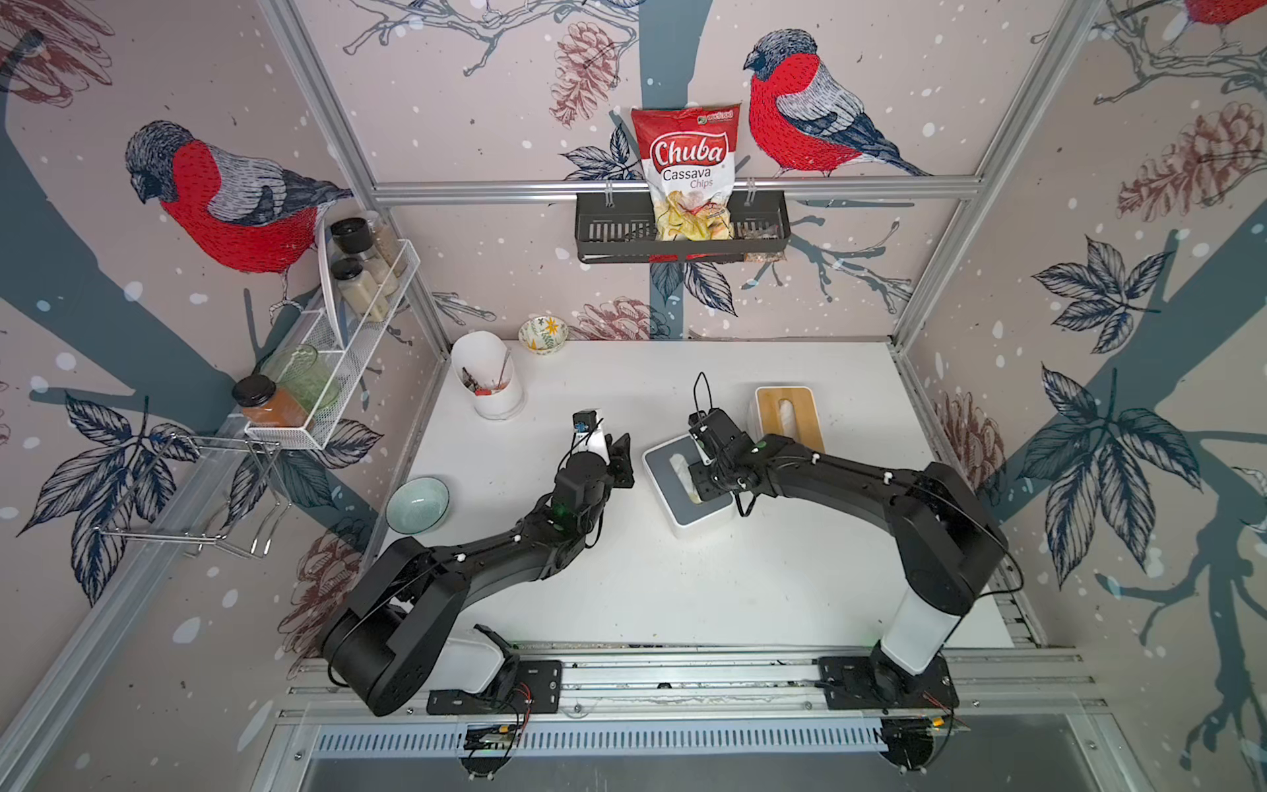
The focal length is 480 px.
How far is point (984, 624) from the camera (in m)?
0.812
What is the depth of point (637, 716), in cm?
72.3
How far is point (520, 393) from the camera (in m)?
1.088
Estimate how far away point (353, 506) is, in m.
0.909
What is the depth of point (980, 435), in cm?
98.7
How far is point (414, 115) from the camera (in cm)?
85.1
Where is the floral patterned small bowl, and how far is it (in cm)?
(539, 334), 122.7 cm
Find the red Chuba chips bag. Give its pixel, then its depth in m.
(690, 150), 0.807 m
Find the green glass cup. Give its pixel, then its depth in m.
(297, 369), 0.712 m
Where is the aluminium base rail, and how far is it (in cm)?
(636, 717), 72.3 cm
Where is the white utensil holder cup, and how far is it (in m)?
(483, 361), 1.018 m
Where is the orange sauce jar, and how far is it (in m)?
(260, 401), 0.596 m
